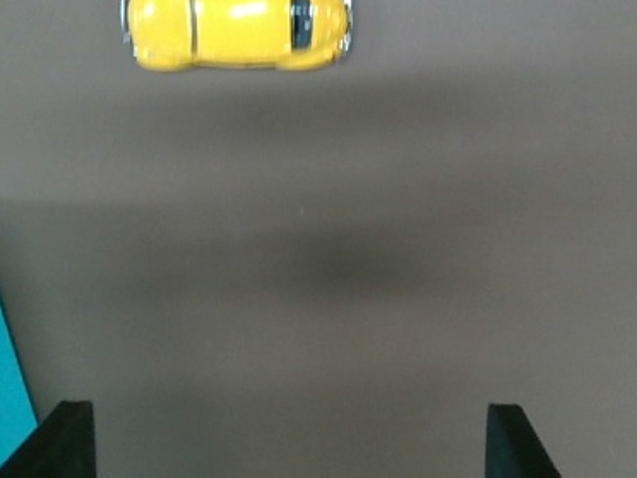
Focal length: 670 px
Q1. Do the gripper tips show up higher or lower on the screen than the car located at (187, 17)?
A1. lower

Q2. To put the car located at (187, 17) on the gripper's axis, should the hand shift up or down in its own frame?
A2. up

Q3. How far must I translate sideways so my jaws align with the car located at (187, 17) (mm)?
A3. 58 mm left

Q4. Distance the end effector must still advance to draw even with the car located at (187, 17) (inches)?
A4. 5.9 in

